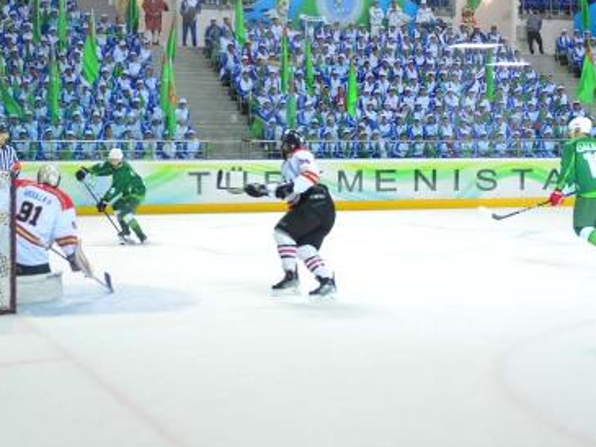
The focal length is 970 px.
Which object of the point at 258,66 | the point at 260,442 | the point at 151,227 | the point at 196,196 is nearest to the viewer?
the point at 260,442

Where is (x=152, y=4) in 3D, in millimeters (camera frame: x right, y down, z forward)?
(-3459, -5234, 22852)

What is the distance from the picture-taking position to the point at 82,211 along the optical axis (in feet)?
52.9

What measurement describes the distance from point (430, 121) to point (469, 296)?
1172 centimetres

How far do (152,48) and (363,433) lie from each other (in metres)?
18.7

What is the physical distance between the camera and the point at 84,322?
265 inches

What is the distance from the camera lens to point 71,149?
16.3 meters

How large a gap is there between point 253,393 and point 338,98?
50.3ft

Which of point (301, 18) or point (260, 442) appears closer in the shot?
point (260, 442)

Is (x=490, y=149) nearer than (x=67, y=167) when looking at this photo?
No

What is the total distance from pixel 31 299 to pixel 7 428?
333 centimetres

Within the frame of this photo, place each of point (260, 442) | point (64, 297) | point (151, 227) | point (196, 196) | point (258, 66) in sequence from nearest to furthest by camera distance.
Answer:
point (260, 442), point (64, 297), point (151, 227), point (196, 196), point (258, 66)

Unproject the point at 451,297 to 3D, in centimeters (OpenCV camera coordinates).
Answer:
(125, 61, 801)

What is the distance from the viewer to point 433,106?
800 inches

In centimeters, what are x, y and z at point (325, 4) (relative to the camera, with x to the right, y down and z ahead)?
(70, -554, 2448)

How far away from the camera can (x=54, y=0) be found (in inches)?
793

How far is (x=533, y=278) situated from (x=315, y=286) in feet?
6.94

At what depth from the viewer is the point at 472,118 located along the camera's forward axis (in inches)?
785

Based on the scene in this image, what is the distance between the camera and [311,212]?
308 inches

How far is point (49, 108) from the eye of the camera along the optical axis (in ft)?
54.6

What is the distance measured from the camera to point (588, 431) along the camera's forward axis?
14.1 ft

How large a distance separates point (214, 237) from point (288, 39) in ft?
31.4

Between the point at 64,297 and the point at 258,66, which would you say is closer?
the point at 64,297
